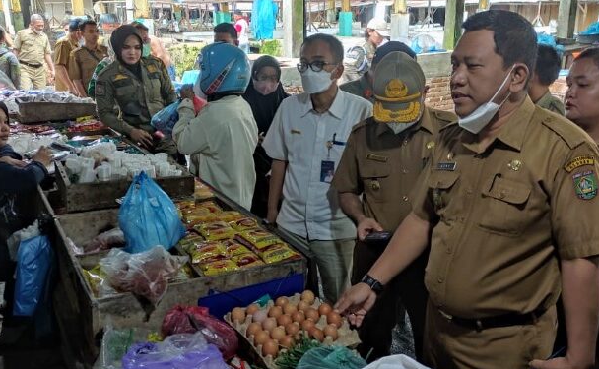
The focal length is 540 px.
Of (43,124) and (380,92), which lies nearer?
(380,92)

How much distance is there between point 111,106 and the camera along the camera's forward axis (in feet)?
16.6

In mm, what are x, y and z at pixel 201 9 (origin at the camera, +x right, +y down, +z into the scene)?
(-6374, -11403, 34777)

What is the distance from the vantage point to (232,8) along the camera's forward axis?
3594cm

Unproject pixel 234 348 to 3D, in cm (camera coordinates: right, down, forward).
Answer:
(-27, 68, 224)

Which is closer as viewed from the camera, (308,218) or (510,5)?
(308,218)

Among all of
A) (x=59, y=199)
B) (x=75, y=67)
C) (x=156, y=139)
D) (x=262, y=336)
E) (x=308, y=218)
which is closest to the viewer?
(x=262, y=336)

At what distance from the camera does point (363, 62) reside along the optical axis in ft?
25.6

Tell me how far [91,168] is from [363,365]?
2321 millimetres

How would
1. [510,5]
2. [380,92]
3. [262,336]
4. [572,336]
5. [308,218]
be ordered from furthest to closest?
[510,5] → [308,218] → [380,92] → [262,336] → [572,336]

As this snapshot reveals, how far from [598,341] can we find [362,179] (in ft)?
4.38

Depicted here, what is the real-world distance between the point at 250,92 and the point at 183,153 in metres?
1.45

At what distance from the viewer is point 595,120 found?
2324 mm

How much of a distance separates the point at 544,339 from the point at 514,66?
94cm

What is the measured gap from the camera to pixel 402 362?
1652mm

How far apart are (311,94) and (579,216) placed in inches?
73.5

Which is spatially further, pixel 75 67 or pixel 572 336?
pixel 75 67

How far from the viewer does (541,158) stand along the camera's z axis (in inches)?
68.2

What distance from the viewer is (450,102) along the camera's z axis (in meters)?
11.0

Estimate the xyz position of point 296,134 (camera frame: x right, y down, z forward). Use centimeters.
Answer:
(-2, -31, 329)

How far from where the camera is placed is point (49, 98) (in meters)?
6.34

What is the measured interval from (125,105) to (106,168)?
180 cm

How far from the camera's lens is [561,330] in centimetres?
225
